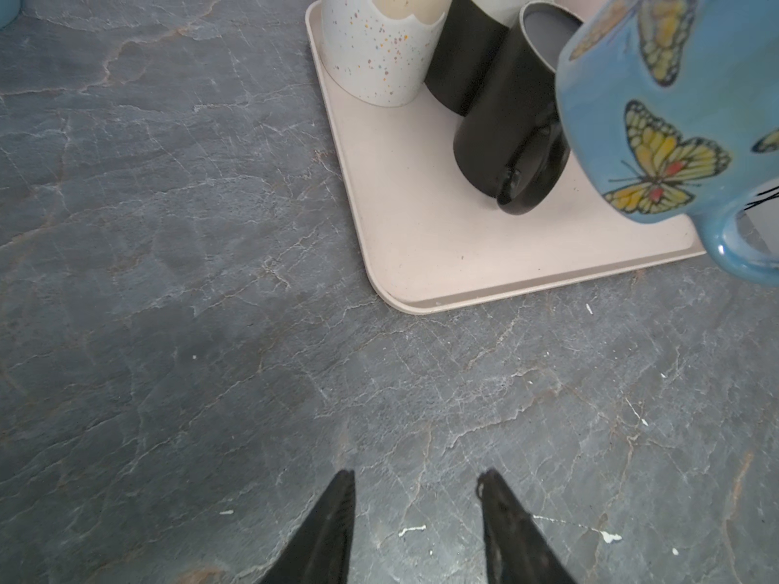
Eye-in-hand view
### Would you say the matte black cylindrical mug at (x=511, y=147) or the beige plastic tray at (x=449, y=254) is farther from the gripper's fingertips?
the matte black cylindrical mug

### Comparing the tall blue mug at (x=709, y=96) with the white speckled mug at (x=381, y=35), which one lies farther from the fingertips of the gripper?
the white speckled mug

